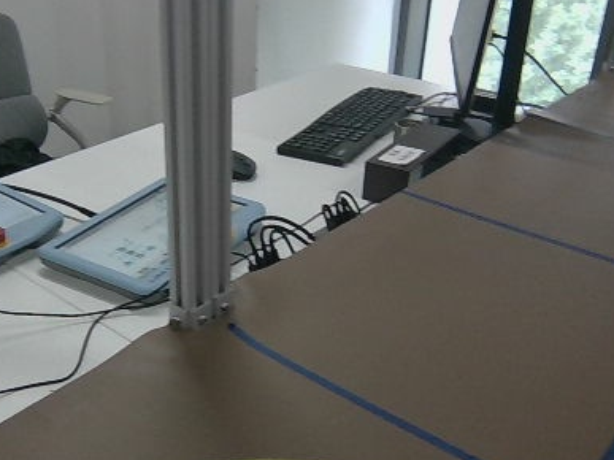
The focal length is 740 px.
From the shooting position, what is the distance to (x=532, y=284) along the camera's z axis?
842 mm

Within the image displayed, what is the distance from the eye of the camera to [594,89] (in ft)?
4.818

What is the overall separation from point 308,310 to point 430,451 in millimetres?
219

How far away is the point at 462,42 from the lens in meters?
1.459

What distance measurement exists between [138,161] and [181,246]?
0.752 metres

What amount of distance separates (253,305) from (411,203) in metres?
0.325

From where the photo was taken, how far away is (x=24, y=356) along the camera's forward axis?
86.2cm

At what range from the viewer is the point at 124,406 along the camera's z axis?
0.625 meters

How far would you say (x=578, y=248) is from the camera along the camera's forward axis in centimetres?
92.1

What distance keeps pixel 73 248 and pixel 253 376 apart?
50.6 cm

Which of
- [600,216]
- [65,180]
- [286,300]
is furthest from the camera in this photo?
[65,180]

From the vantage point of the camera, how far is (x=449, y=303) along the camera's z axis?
0.797 m

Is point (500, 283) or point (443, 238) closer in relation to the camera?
point (500, 283)

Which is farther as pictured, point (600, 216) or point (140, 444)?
point (600, 216)

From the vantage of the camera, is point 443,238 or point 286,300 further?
point 443,238

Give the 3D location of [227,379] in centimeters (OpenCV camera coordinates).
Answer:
(-7.2, 13.7, 66.6)

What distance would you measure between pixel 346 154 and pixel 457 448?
2.849ft

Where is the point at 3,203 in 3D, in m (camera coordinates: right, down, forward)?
(-0.499, -0.044, 1.173)

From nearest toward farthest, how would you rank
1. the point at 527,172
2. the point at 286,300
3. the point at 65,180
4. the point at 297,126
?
the point at 286,300, the point at 527,172, the point at 65,180, the point at 297,126

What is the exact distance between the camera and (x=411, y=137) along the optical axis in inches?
53.18

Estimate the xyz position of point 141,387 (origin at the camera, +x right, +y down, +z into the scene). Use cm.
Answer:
(-14.8, 14.3, 64.9)

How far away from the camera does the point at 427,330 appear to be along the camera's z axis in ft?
2.464

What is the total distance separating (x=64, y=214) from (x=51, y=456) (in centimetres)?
67.7
